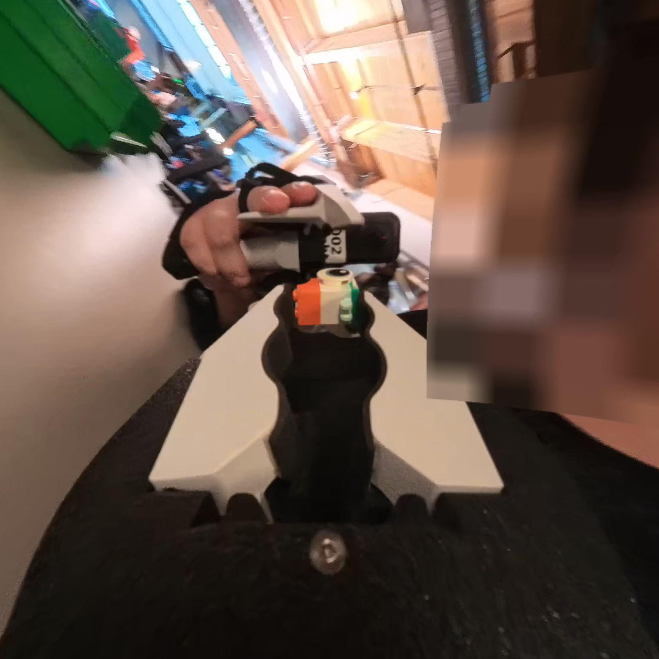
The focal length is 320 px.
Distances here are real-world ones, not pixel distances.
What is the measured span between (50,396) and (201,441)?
120 mm

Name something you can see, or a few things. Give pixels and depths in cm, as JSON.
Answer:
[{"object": "grey table", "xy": [42, 274], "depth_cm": 19.0}]

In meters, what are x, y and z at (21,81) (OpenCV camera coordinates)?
(-0.308, -0.248, 0.318)

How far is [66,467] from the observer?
127 millimetres

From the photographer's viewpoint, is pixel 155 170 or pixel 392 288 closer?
pixel 155 170

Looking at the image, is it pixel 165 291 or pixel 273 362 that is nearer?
pixel 273 362

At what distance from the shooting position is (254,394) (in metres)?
0.082

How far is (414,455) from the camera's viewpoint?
0.068 metres

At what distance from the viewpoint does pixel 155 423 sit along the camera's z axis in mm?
74

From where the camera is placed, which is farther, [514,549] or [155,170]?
[155,170]

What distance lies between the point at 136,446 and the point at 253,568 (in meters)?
0.038

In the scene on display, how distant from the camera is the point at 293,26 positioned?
462.9 cm

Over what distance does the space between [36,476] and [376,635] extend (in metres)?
0.135

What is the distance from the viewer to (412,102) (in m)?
4.209

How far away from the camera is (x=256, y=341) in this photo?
10.1cm

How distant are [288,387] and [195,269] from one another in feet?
0.577

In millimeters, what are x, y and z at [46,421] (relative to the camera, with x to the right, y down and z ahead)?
(-117, 38, 133)

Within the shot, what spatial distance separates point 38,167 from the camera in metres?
0.278
